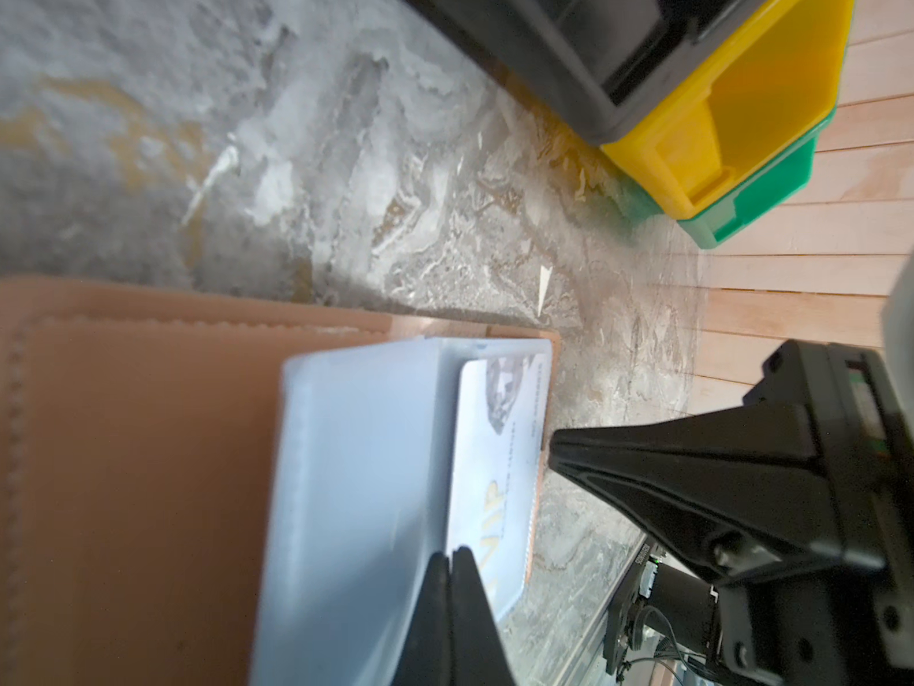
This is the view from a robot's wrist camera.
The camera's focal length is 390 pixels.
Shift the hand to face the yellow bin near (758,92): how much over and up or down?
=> Right: 139 millimetres / up: 105 millimetres.
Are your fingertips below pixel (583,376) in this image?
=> Yes.
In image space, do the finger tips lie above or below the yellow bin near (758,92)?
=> Below.
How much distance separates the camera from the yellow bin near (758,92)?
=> 174 millimetres.
